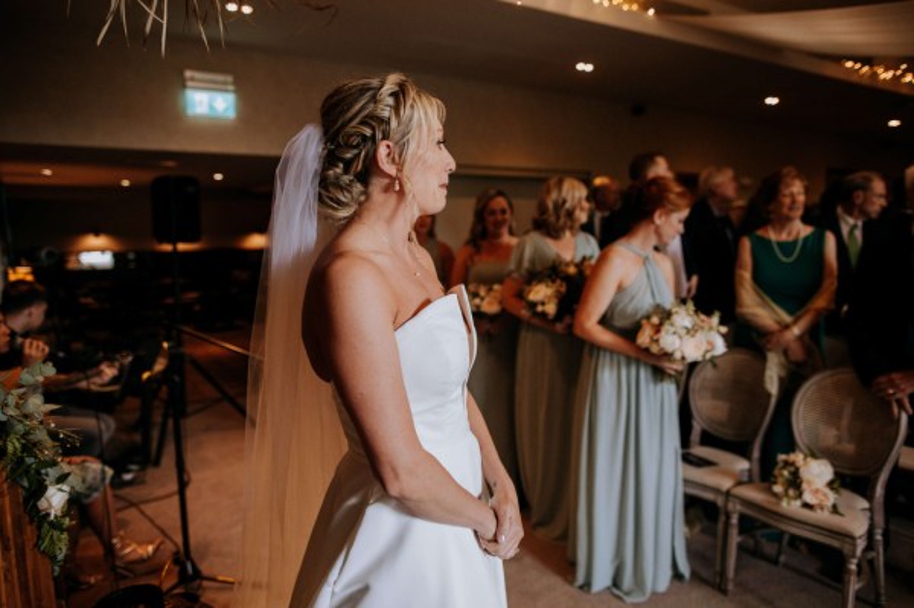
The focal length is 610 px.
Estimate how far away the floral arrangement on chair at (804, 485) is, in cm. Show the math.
Endpoints: (770, 485), (837, 485)
Physical size ≈ 28.5 cm
Apparent size = 837 − 770 = 67 px
Depth = focal length × physical size / apparent size = 610 × 28.5 / 67 = 259.5 cm
